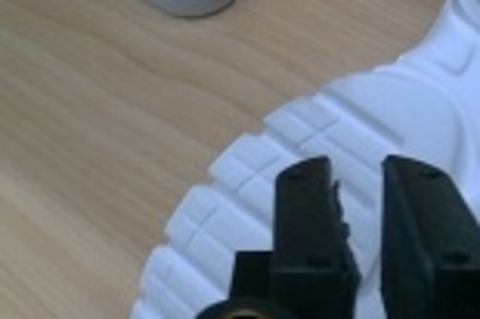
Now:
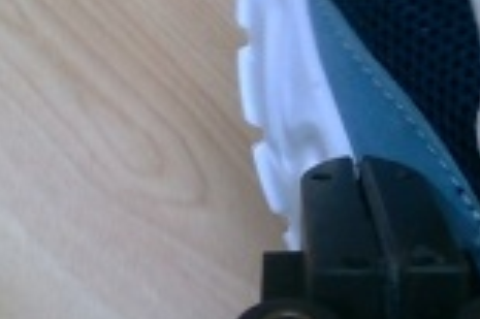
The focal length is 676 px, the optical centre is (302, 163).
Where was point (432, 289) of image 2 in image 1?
on the gripper
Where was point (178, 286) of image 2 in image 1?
out of view
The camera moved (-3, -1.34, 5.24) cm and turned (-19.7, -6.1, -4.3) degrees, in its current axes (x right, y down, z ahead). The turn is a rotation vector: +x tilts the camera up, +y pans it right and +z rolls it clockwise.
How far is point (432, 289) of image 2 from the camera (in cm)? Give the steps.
Match in image 1: it moves with the camera, so can't triangulate
Estimated depth ≈ 7.7 cm
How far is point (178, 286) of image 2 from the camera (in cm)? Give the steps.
Match in image 1: out of view, so can't triangulate
Estimated depth ≈ 17.0 cm
